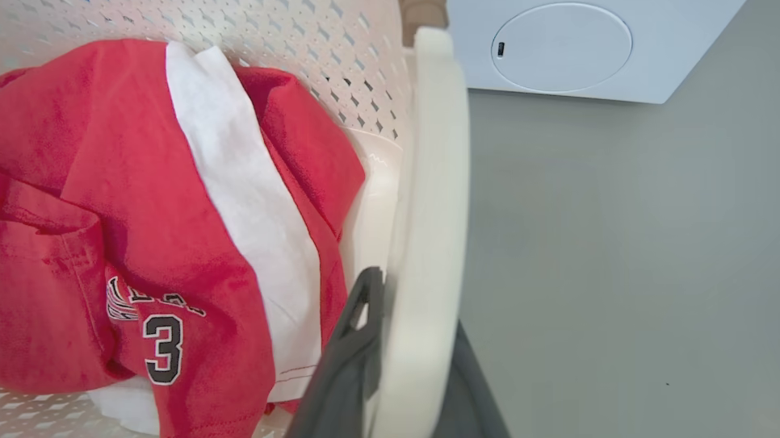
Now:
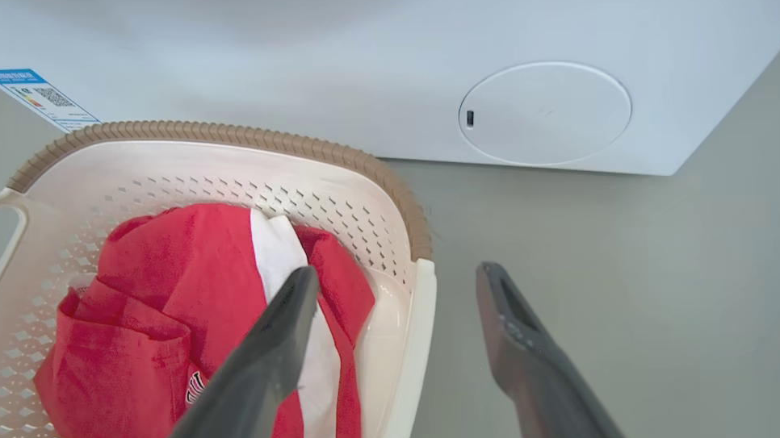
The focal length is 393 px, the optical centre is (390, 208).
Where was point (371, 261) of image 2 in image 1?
[360, 119]
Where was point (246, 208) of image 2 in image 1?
[163, 41]
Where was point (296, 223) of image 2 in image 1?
[240, 60]
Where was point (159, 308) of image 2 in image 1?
[55, 192]
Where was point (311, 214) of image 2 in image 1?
[260, 39]
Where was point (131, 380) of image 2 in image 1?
[27, 290]
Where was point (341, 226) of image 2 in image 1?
[309, 57]
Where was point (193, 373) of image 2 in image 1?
[110, 278]
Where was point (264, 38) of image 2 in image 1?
out of view
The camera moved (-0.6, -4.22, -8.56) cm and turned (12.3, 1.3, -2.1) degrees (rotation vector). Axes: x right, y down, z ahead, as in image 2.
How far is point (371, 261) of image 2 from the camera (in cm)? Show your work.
In image 1: (360, 119)
Lens distortion: small
Corrected for the turn = (360, 119) rotated by (-12.3, -1.3, 2.1) degrees = (354, 204)
Disparity in y = 204 − 261 = -57 px
Pixels from centre = 204 − 208 = -4 px
Depth = (focal length × move down − pixels from centre × move ahead) / disparity = (393 × (-4.22) − (-4) × (-8.56)) / (-57) = (-1658.46 − 34.24) / (-57) = -1692.7 / (-57) = 29.7 cm
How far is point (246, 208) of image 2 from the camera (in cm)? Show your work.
In image 1: (163, 41)
Lens distortion: small
Corrected for the turn = (163, 41) rotated by (-12.3, -1.3, 2.1) degrees = (171, 124)
Disparity in y = 124 − 208 = -84 px
Pixels from centre = 124 − 208 = -84 px
Depth = (focal length × move down − pixels from centre × move ahead) / disparity = (393 × (-4.22) − (-84) × (-8.56)) / (-84) = (-1658.46 − 719.04) / (-84) = -2377.5 / (-84) = 28.3 cm
